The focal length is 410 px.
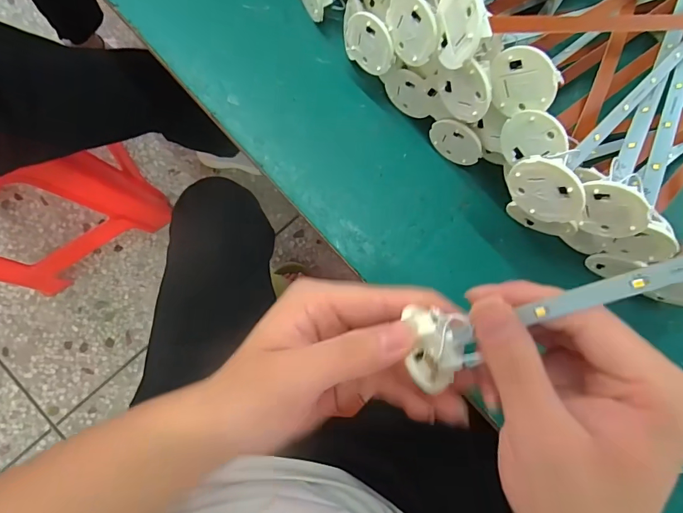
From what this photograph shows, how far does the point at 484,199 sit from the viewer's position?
298 millimetres

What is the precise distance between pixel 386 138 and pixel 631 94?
15.1 cm

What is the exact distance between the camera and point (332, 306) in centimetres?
19.6

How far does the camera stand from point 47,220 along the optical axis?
3.324 feet

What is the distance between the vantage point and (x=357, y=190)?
29.5 centimetres

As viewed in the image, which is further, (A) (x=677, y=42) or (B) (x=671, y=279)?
(A) (x=677, y=42)

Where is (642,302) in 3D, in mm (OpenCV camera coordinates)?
(215, 32, 295)

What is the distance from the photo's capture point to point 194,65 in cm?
29.7

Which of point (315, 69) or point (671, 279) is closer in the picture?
point (671, 279)

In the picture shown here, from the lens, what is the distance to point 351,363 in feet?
0.55

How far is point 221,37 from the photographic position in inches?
11.90

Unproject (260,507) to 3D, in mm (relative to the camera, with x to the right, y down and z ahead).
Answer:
(-63, 195, 322)

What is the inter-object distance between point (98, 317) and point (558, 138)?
1.07 metres

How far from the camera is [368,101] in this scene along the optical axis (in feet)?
0.99

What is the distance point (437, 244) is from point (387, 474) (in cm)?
45.7

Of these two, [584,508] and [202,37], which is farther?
[202,37]

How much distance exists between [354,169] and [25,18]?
4.383 ft

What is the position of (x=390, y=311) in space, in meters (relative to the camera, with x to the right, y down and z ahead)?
(0.023, 0.026, 0.195)

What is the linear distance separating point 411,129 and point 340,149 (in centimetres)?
5.4

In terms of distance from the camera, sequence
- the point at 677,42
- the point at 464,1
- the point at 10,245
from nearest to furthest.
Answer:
1. the point at 464,1
2. the point at 677,42
3. the point at 10,245

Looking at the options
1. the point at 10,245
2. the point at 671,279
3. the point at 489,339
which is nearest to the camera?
the point at 671,279

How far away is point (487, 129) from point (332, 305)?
0.521 feet

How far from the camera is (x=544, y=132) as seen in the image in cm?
22.0
